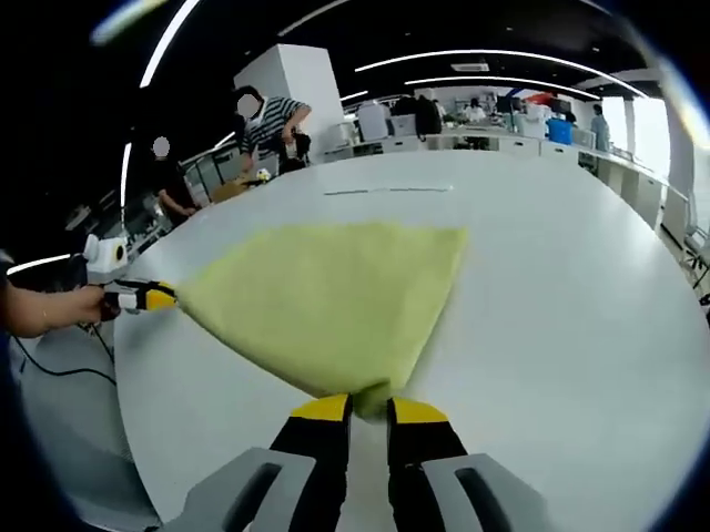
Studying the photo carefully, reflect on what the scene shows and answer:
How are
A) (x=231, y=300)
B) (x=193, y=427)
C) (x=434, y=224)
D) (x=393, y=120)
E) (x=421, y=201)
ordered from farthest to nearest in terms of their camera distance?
1. (x=393, y=120)
2. (x=421, y=201)
3. (x=434, y=224)
4. (x=231, y=300)
5. (x=193, y=427)

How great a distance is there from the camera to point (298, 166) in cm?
144.3

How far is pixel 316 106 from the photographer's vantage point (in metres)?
2.35

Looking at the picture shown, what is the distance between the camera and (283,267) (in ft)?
0.86

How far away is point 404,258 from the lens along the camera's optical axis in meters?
0.22

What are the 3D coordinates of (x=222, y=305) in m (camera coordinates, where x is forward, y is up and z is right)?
(0.236, -0.021, -0.163)

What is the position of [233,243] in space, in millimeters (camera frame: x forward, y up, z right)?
(433, 92, -274)

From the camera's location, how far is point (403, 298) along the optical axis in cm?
18.3

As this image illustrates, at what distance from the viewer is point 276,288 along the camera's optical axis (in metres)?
0.23

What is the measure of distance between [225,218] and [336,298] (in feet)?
2.35

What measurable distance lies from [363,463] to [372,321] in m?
0.10

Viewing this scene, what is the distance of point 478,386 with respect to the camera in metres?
0.11

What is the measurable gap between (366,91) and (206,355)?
6198mm

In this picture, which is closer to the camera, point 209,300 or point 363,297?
point 363,297

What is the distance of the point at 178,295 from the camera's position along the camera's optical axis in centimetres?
28.3

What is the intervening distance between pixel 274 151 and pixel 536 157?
5.143ft

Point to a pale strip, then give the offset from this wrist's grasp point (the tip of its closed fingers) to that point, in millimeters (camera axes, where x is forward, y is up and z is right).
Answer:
(387, 191), offset (319, 249, 36)

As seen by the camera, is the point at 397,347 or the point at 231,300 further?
the point at 231,300
